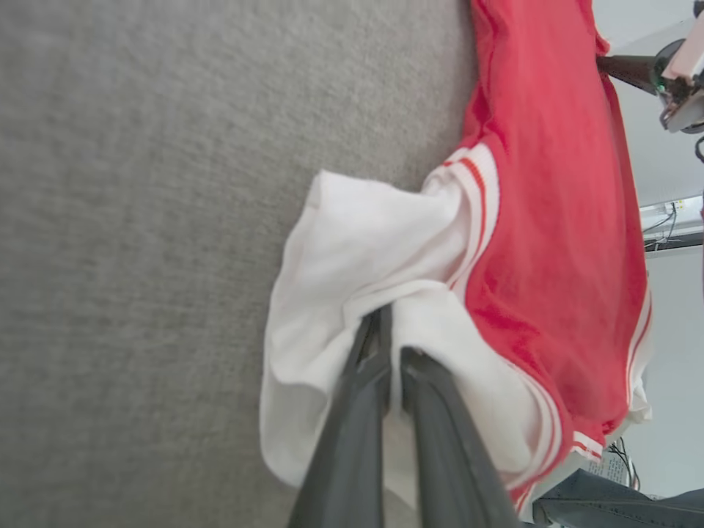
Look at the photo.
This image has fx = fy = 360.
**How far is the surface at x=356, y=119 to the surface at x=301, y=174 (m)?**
about 0.027 meters

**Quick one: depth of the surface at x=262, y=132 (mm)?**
about 91 millimeters

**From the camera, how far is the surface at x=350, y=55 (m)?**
about 0.107 meters

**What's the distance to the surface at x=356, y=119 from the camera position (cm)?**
about 10.8 centimeters

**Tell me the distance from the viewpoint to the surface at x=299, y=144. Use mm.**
about 97 millimeters

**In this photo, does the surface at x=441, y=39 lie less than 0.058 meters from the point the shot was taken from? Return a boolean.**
false

